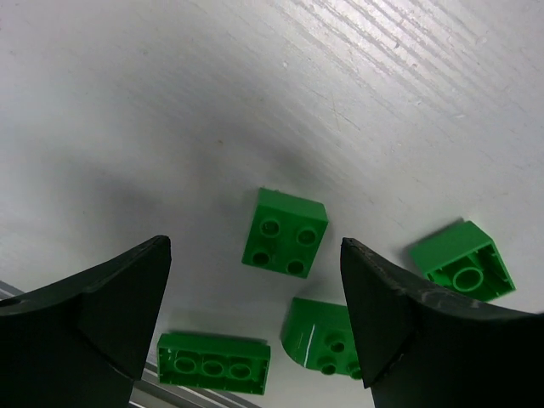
### If I'm facing the camera, should I look to my right or left of the dark green lego @ [231, 365] to find the longer green lego @ [316, 335]?
A: right B: left
B

### If a finger tracing straight across the picture must touch the dark green lego @ [231, 365] before the longer green lego @ [316, 335], does it start from the right or left?
A: left B: right
A

